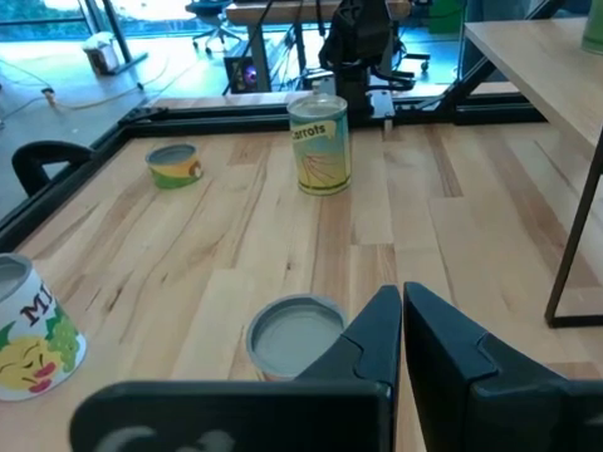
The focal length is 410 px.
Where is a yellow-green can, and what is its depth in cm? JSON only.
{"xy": [319, 123], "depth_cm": 43.6}
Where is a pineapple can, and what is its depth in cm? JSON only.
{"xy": [20, 343], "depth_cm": 26.5}
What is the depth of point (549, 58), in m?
0.399
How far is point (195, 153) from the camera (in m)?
0.525
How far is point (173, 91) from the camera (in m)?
3.304
